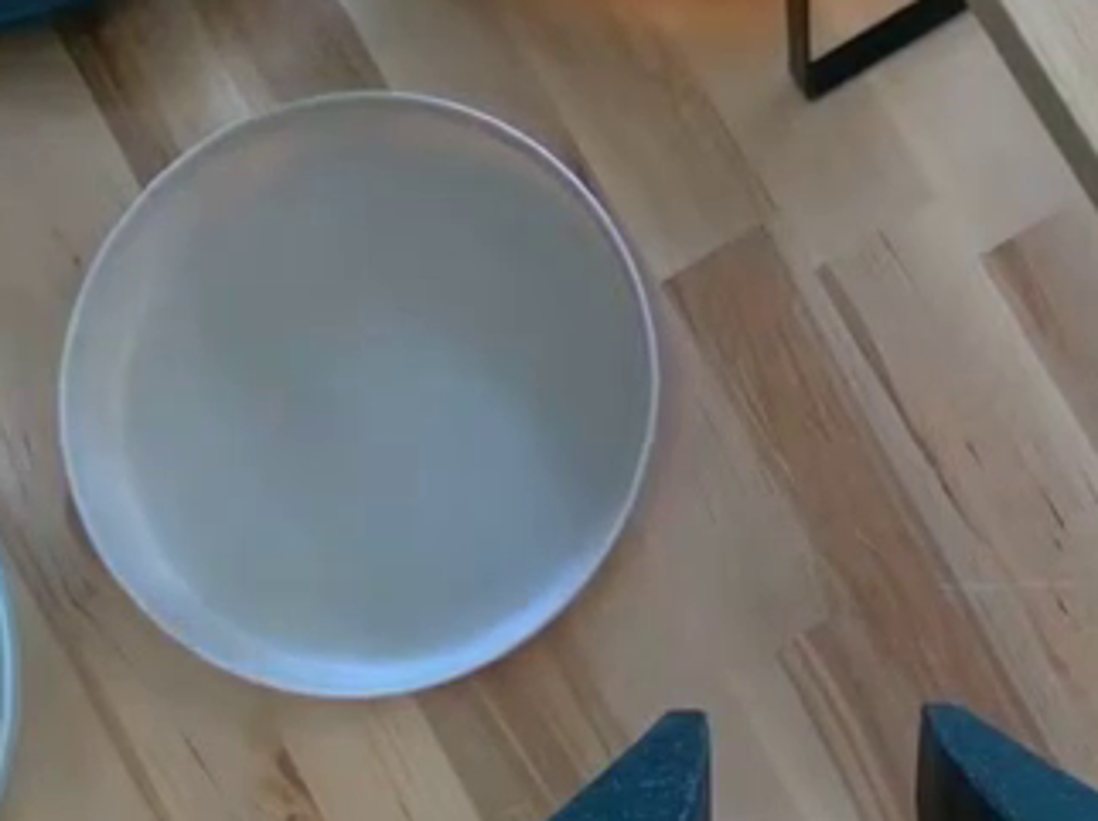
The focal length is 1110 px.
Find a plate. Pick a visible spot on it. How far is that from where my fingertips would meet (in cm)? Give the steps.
Where the fingertips would meet: pixel (819, 754), depth ≈ 10.9 cm
Plate: pixel (363, 345), depth ≈ 35.9 cm
Ahead = object depth - fingertip depth = 35.9 - 10.9 = 25.0 cm
Right of the fingertips ≈ -12.4 cm
Down from the fingertips ≈ -9.0 cm
Straight-line distance = sqrt(ahead^2 + right^2 + down^2) = sqrt(25.0^2 + (-12.4)^2 + (-9.0)^2) = 29.3 cm
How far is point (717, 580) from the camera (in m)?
0.349
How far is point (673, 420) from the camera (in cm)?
35.2
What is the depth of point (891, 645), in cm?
34.5
